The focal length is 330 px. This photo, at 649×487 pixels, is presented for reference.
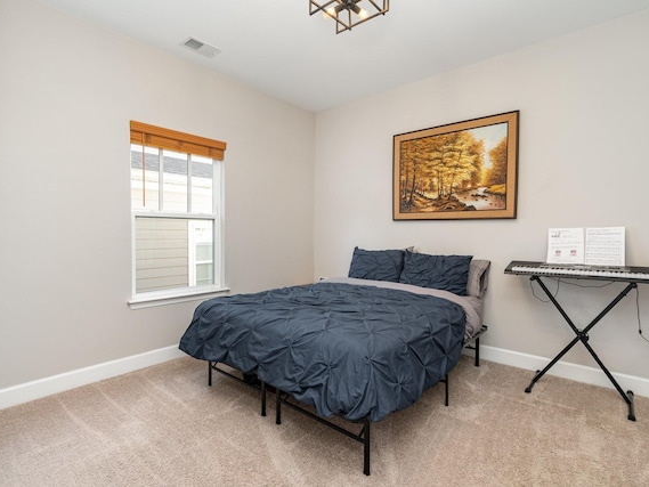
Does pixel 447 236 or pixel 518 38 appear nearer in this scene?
pixel 518 38

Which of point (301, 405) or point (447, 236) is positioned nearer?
point (301, 405)

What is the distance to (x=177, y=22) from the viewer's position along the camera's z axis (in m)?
2.54

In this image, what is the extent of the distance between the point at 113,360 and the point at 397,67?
12.0ft

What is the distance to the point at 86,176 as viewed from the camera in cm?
252

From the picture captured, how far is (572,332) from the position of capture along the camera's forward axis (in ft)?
9.25

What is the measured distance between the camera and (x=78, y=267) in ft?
8.19

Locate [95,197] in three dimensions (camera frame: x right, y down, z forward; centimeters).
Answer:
(-181, -36, 258)

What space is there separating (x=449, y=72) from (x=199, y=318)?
326cm

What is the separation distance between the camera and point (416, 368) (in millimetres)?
1810

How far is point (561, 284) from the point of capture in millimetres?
2841

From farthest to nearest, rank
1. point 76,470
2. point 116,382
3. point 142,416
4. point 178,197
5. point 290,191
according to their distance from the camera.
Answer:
point 290,191 > point 178,197 > point 116,382 > point 142,416 > point 76,470

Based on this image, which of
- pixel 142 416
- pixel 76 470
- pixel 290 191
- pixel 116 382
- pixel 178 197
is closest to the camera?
pixel 76 470

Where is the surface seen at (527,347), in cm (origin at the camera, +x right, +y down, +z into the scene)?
(178, 91, 301)

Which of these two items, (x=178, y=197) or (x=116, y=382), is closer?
(x=116, y=382)

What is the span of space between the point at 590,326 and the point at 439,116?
224 cm

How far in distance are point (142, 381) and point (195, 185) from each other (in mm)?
1833

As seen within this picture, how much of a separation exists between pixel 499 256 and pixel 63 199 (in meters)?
3.64

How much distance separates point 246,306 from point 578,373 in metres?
2.68

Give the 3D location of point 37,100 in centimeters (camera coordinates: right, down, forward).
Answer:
(-203, -101, 229)

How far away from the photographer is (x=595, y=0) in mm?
2386

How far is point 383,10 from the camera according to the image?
1.96 metres

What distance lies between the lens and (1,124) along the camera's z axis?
7.04 feet
